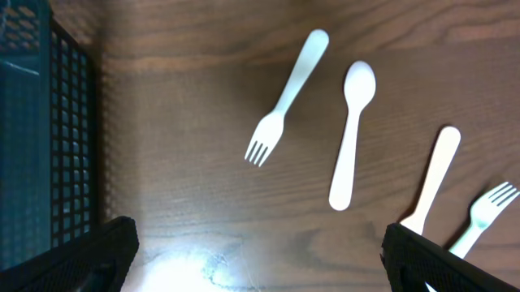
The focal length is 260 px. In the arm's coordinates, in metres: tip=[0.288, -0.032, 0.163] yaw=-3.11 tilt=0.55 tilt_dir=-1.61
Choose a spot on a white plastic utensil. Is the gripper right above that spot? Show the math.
White plastic utensil: pixel (491, 203)
Going straight down, the gripper lands at: (249, 200)
Gap right in the image ≈ 0.256 m
Gap up in the image ≈ -0.002 m
Image right, in the arm's axes = (cos(yaw), sin(yaw)) = (cos(-3.11), sin(-3.11)) = (-1.000, -0.032)
Image up, in the arm's axes = (-sin(yaw), cos(yaw)) = (0.032, -1.000)
Move = gap right * image right + gap up * image up = 0.256 * (-1.000, -0.032) + (-0.002) * (0.032, -1.000) = (-0.256, -0.006) m
Goal = tip + move = (0.288, -0.032) + (-0.256, -0.006) = (0.032, -0.038) m
Distance to move = sqrt((-0.256)^2 + (-0.006)^2) = 0.256 m
Lined up (within 0.02 m)? 0.256 >= 0.02, so no
